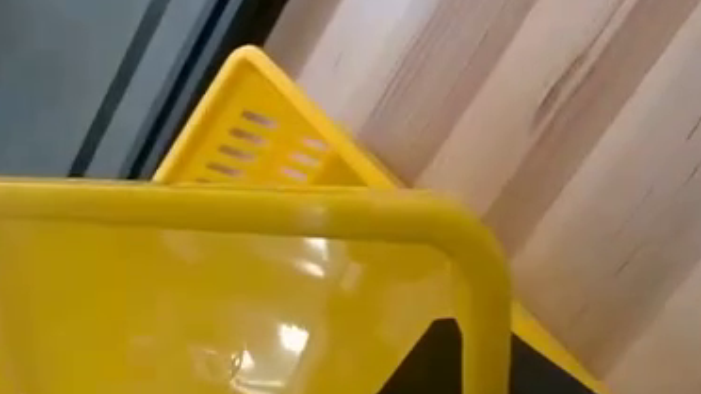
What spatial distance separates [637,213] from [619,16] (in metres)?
0.062

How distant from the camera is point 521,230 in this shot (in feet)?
0.635

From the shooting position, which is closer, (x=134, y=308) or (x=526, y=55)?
(x=134, y=308)

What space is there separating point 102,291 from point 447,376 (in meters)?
0.126

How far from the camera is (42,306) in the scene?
17.8 cm

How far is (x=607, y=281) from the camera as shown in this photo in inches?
6.92

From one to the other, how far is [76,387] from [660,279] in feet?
0.566

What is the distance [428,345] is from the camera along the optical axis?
88mm

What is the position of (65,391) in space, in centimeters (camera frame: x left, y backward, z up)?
(8.3, -18.2, -5.7)

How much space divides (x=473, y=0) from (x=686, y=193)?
0.099m

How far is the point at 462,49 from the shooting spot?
0.705ft

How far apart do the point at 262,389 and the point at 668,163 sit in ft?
0.438

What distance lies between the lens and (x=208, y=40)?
275mm

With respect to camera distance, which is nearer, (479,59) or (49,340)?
(49,340)

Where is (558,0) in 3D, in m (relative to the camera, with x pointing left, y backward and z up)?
(-0.068, -0.197, 0.064)

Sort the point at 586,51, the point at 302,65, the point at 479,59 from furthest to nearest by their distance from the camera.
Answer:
the point at 302,65
the point at 479,59
the point at 586,51

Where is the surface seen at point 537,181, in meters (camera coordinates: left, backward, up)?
(-0.061, -0.193, 0.005)

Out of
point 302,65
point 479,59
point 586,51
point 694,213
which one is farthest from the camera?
point 302,65

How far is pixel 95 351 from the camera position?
0.582ft

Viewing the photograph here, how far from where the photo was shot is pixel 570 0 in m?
0.195

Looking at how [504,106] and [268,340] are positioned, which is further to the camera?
[504,106]

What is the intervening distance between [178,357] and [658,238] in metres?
0.141

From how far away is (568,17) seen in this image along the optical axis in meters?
0.194
